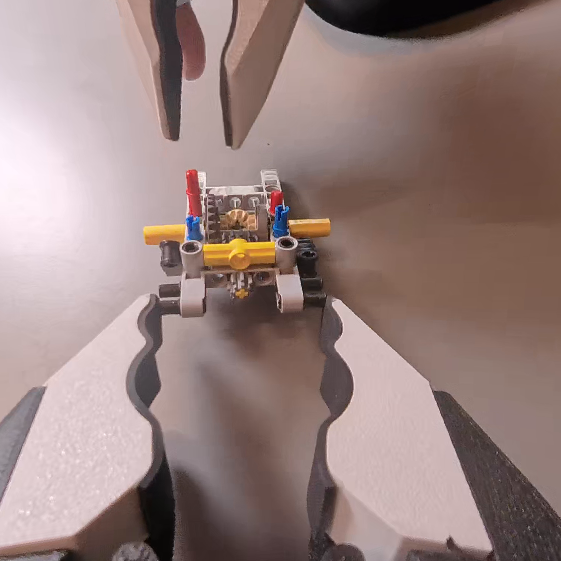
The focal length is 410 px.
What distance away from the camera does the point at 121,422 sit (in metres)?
0.08

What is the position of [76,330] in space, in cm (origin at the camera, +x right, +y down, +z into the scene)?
(-8.7, 2.2, 16.2)

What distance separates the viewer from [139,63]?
0.474 feet

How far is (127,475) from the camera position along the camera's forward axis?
0.213 ft

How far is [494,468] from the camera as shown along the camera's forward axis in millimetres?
74

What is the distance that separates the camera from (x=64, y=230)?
0.19 m

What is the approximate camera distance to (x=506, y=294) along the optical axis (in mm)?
173

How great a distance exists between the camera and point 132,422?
7.7 centimetres

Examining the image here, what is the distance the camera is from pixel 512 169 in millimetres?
204

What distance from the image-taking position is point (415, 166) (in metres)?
0.20

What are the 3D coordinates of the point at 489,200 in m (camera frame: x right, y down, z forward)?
(0.091, -0.033, 0.196)
